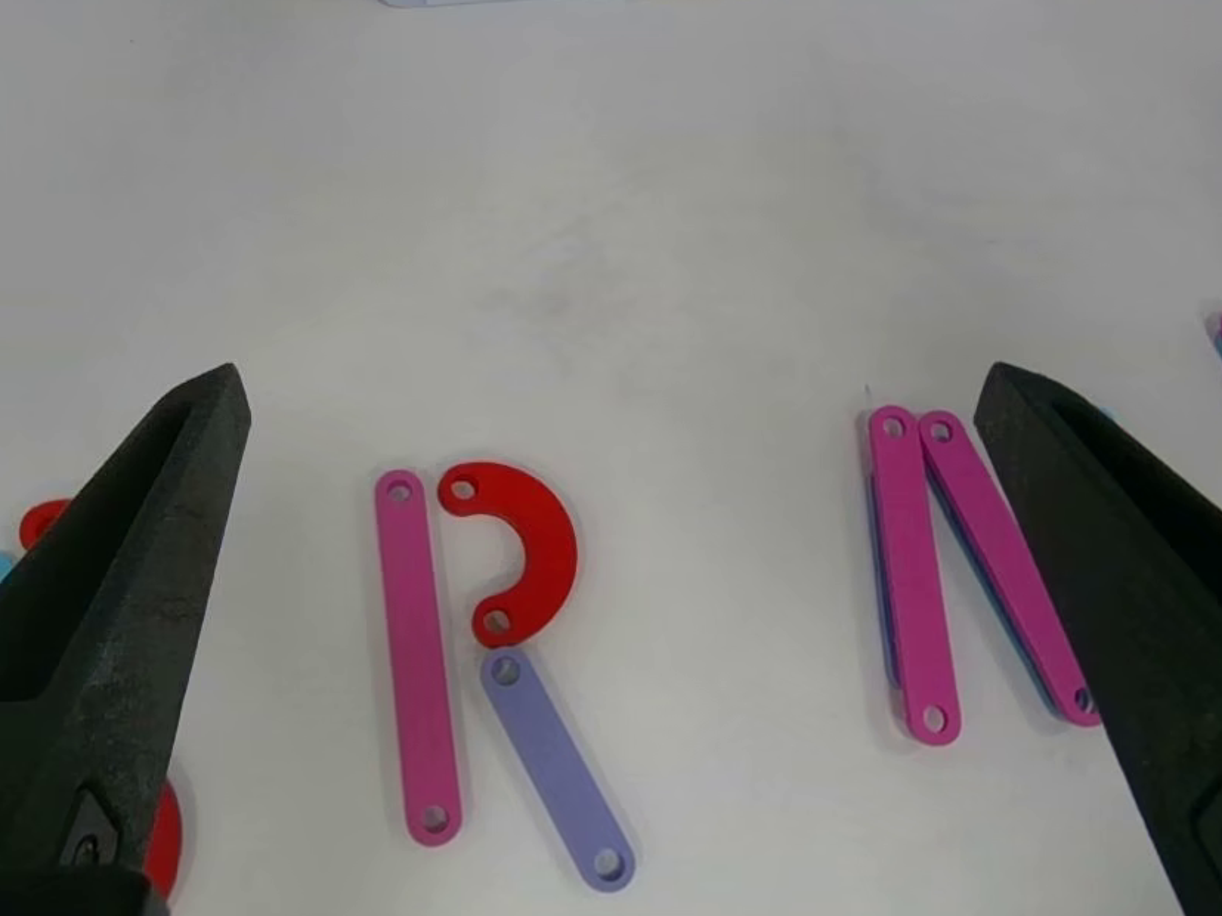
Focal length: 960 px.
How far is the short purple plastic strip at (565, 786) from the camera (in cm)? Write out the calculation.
Real size ≈ 8.7 cm
Edges: (494, 652), (620, 888)
Apparent size = √((620 - 494)² + (888 - 652)²) = 268 px
Depth = focal length × real size / apparent size = 960 × 8.7 / 268 = 31.2 cm
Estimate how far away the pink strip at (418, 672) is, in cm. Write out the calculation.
Real size ≈ 12.9 cm
Edges: (398, 470), (436, 845)
Apparent size = √((436 - 398)² + (845 - 470)²) = 377 px
Depth = focal length × real size / apparent size = 960 × 12.9 / 377 = 32.8 cm
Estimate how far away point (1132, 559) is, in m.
0.091
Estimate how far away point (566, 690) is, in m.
0.336
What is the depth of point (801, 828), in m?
0.327
